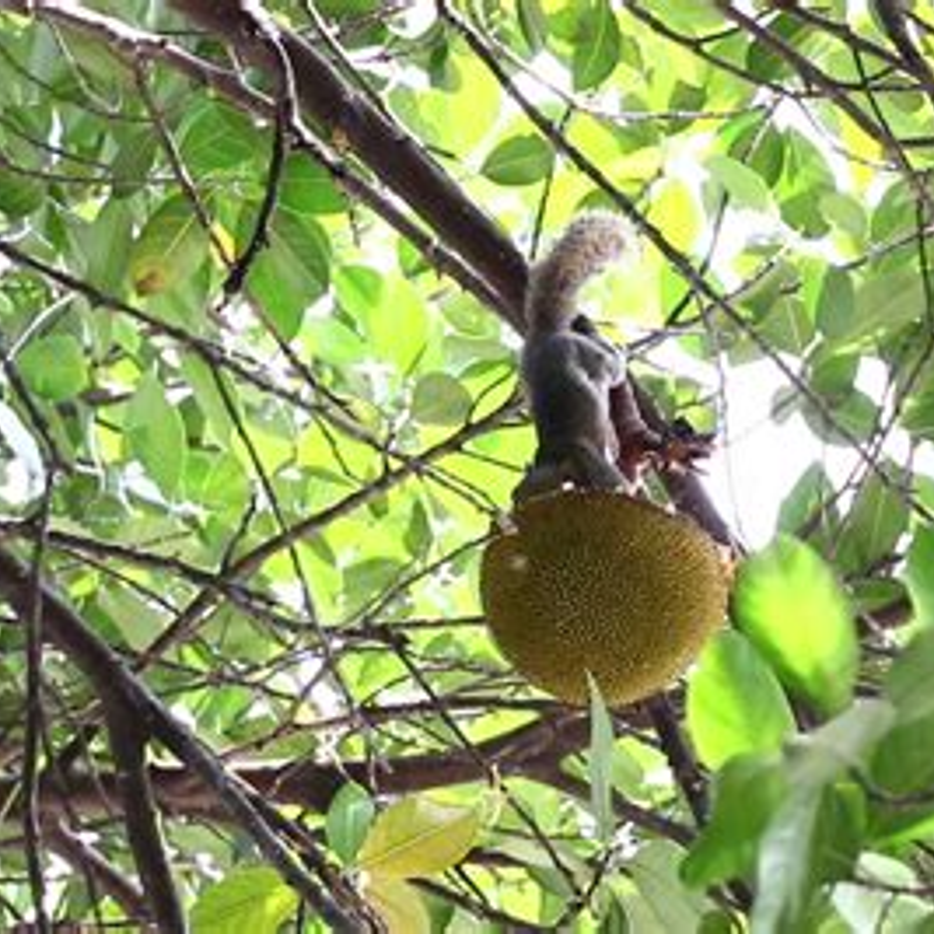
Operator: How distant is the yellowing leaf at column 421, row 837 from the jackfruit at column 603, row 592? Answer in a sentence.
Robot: I'd say 0.8 ft.
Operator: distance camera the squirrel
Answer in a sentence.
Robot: It's about 9.4 ft away.
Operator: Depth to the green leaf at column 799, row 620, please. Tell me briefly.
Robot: 6.6 ft from the camera.
